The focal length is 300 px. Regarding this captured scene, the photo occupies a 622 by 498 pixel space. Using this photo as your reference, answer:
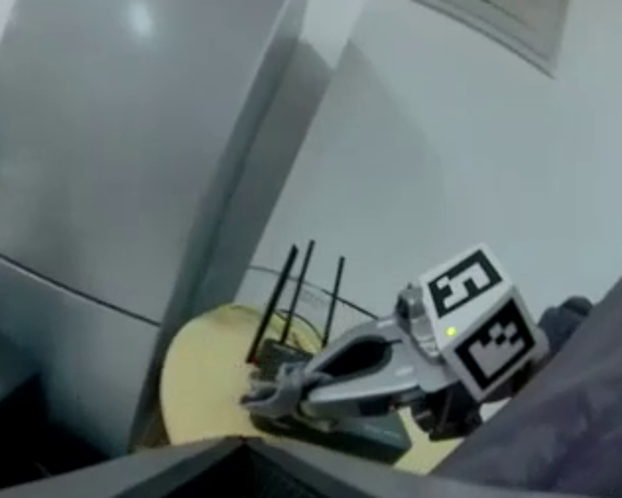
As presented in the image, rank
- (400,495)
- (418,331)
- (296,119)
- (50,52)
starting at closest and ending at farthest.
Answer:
(400,495)
(418,331)
(50,52)
(296,119)

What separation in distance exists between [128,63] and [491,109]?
2.639 feet

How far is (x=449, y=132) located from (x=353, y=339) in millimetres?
674

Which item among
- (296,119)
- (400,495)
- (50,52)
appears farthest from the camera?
(296,119)

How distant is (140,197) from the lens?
1.453ft

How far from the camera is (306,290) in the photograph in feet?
2.576

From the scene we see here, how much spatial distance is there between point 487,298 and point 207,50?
1.619 ft

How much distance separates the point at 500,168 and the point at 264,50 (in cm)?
63.1

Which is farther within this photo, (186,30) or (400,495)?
(186,30)

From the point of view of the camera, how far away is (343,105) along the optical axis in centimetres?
73.7

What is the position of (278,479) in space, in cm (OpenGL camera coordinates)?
(-0.7, -7.2, -7.7)

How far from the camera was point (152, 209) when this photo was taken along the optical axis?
449 mm

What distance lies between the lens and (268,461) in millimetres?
82

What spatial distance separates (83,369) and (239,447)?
62.7 centimetres

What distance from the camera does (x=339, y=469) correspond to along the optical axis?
77 millimetres

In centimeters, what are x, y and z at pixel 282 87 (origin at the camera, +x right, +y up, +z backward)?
(-7.4, 52.4, -93.2)

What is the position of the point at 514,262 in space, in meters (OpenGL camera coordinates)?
(0.550, -0.020, -0.765)

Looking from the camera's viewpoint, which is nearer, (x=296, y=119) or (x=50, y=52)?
(x=50, y=52)

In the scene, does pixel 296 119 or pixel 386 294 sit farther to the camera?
pixel 296 119

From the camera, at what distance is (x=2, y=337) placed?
1.430 ft

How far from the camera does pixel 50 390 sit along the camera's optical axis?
475 millimetres

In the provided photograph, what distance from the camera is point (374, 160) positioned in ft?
2.453

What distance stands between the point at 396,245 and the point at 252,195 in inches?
18.77
